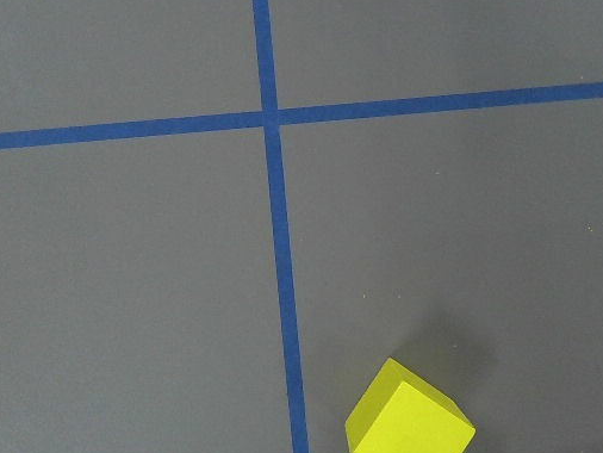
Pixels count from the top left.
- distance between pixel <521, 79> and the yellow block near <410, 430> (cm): 22.2
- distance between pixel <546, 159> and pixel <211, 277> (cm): 22.3
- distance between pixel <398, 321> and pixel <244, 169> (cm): 13.5
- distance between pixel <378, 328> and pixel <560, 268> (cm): 12.1
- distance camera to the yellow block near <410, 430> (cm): 29.9
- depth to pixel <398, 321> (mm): 348
